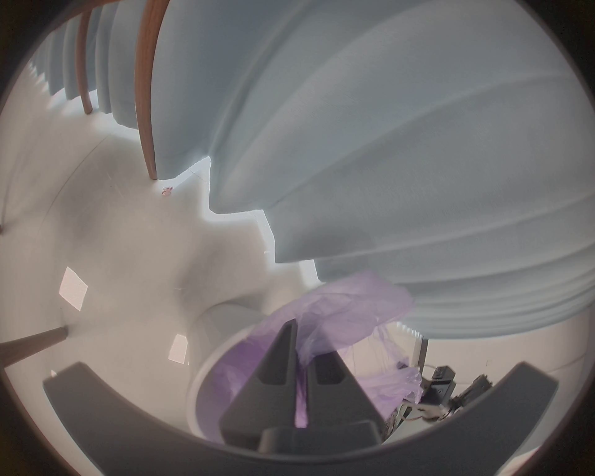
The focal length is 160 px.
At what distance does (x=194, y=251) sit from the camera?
13.31 inches

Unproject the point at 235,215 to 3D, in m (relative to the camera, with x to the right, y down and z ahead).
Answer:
(-0.172, -0.064, 0.421)

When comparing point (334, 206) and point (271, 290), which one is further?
point (271, 290)

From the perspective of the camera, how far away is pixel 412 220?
178 mm

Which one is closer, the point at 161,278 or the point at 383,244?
the point at 383,244

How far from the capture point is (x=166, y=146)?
0.203 metres

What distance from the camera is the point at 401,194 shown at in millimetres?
180

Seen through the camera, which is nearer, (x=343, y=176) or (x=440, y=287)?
(x=343, y=176)

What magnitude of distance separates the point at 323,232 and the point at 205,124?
12.20 inches

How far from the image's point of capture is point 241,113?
21.0 centimetres

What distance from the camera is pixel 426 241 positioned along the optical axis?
173 millimetres

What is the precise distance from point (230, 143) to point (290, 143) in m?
0.147

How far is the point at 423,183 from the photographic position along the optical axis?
15.2 cm

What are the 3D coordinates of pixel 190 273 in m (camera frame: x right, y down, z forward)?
(-0.247, 0.080, 0.323)

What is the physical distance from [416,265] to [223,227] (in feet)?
1.493

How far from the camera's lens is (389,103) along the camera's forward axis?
4.44 inches

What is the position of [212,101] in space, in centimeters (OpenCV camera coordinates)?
(-14.0, -22.7, 19.4)

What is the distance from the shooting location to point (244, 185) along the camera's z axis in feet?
0.836

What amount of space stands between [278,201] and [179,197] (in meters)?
0.249

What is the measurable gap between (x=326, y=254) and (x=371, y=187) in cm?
15.5

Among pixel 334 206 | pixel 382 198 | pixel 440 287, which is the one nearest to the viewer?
pixel 382 198

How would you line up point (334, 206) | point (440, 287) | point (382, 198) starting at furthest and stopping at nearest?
point (440, 287) > point (334, 206) > point (382, 198)

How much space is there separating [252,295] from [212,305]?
113 mm
